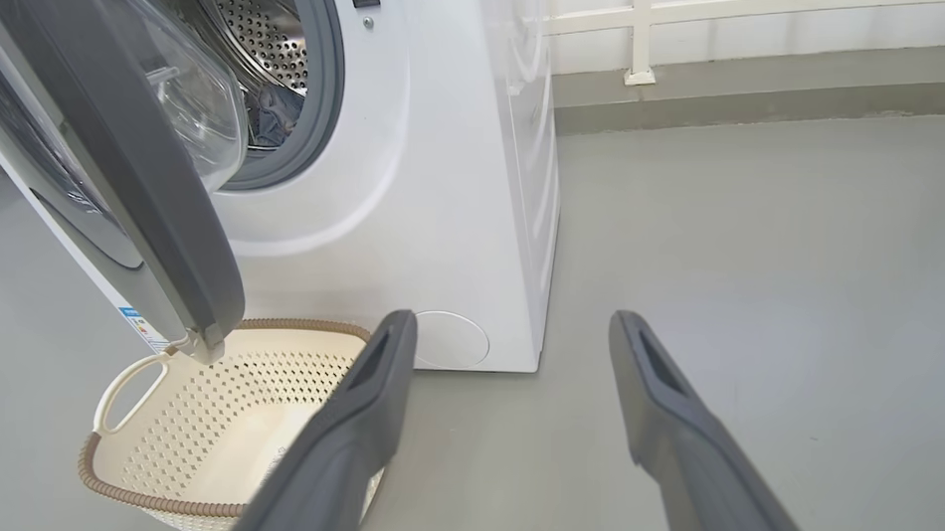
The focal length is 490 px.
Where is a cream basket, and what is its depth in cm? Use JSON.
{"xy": [181, 461], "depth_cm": 54.1}
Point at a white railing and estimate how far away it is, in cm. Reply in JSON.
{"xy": [645, 14], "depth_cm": 98.2}
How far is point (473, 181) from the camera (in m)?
0.421
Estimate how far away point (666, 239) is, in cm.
77.1
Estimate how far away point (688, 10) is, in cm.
97.6
